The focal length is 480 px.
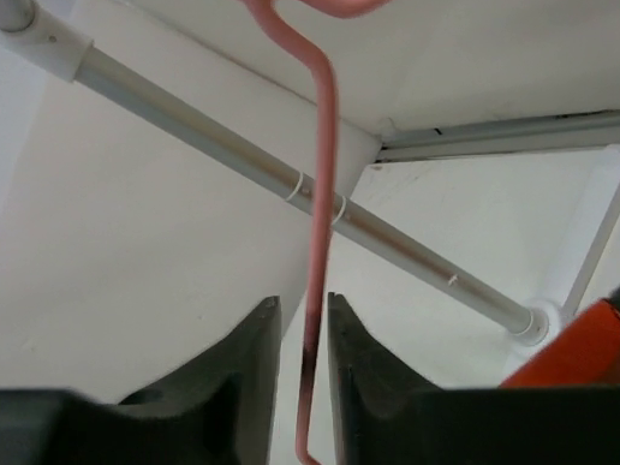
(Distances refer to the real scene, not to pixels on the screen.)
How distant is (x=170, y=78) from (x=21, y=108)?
234mm

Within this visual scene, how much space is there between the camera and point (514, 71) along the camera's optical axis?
0.516 m

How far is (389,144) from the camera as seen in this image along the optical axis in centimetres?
90.9

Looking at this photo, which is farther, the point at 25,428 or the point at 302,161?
the point at 302,161

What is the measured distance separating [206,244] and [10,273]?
326 mm

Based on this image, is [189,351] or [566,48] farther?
[189,351]

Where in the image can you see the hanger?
(321,191)

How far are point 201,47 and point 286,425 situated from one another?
65.0 cm

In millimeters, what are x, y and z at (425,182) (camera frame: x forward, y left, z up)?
(727, -178, 77)

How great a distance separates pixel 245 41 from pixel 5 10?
1.947ft

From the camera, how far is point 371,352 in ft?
0.313

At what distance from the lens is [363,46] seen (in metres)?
0.619

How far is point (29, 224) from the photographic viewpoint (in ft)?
2.607

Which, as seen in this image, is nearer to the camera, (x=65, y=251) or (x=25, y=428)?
(x=25, y=428)

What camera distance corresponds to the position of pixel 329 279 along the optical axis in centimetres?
85.6

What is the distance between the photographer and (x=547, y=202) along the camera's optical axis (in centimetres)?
49.8

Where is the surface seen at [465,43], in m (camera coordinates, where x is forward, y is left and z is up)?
(0.508, -0.167, 0.203)

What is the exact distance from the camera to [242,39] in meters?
0.757
